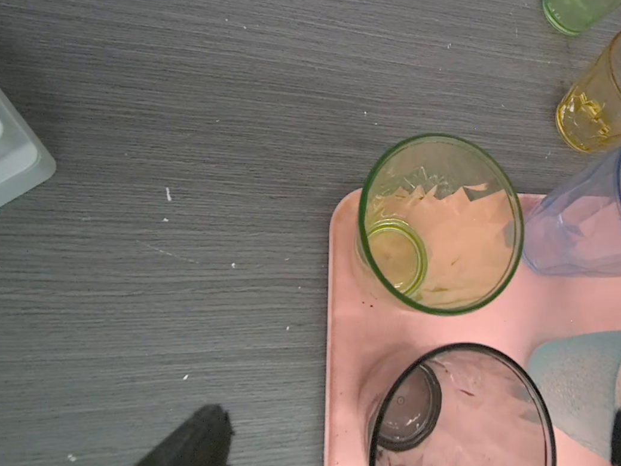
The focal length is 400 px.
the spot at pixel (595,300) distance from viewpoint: 32cm
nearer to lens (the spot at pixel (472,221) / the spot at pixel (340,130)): the spot at pixel (472,221)
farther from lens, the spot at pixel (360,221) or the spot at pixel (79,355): the spot at pixel (79,355)
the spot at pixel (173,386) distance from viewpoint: 31cm
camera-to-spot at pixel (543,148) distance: 34cm
